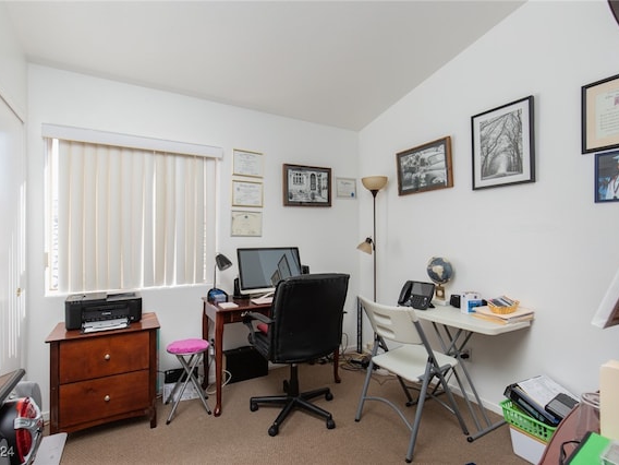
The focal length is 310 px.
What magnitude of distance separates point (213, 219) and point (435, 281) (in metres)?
2.07

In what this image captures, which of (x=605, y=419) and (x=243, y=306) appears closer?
(x=605, y=419)

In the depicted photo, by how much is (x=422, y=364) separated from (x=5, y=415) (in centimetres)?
207

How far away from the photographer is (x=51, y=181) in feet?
7.46

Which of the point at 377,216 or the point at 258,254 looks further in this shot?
the point at 377,216

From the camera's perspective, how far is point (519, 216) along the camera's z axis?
224cm

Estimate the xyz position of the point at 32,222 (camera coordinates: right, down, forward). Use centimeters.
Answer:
(-200, -7, 218)

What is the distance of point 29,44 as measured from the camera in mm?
2014

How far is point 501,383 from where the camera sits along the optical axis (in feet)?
7.66

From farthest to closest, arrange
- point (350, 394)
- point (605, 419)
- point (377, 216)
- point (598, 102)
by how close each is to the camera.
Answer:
point (377, 216) > point (350, 394) > point (598, 102) > point (605, 419)

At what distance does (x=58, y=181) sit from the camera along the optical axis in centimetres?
227

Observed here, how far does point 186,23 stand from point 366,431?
2949 mm

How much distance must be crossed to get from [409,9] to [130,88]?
7.21 feet

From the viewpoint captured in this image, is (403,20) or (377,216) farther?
(377,216)

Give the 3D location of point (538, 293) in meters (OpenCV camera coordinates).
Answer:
(1.55, 0.41, 2.14)

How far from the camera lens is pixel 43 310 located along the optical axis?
7.27 ft

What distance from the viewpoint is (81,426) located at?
6.29 ft

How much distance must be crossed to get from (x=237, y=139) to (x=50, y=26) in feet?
4.86

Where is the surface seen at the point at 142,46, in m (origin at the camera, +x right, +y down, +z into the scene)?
(-1.17, -1.29, 2.14)

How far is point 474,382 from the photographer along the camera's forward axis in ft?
8.27

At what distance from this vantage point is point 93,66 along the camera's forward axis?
2257 mm

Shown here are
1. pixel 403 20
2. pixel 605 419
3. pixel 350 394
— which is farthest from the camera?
pixel 350 394

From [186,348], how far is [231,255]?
3.08 feet
